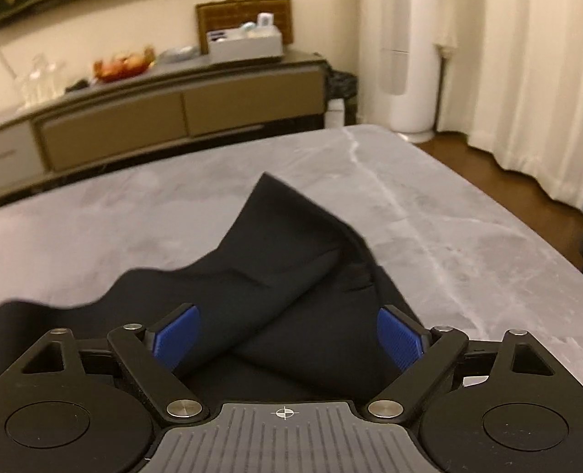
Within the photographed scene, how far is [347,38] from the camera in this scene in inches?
63.01

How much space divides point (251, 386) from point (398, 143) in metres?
0.386

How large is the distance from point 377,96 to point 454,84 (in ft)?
1.399

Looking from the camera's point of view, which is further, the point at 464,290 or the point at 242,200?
the point at 242,200

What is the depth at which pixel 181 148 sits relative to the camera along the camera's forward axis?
131.1 centimetres

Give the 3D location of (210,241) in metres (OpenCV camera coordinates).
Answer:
(-0.068, 0.004, 0.283)

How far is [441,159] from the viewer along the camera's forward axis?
4.752ft

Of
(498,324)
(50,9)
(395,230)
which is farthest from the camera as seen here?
(50,9)

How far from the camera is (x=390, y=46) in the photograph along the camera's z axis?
1323 mm

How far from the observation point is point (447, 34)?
126.2cm

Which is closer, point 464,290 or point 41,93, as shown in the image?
point 464,290

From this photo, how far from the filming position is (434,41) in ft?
4.270

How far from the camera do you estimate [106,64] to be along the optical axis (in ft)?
3.853

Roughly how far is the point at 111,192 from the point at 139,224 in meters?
0.094

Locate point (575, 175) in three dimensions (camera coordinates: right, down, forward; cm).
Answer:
(115.8, -25.0, 102.0)

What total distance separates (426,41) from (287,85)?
689mm

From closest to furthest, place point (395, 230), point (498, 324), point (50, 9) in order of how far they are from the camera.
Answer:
point (498, 324) → point (395, 230) → point (50, 9)

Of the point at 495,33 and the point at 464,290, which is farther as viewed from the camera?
the point at 495,33

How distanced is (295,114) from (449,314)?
1.277 m

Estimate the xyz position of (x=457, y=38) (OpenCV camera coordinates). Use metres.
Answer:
(0.794, -0.951, 1.300)

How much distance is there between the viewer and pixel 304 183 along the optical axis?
1.168ft

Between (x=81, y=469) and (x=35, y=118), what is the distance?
1.419 meters

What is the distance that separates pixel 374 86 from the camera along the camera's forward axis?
4.851 feet
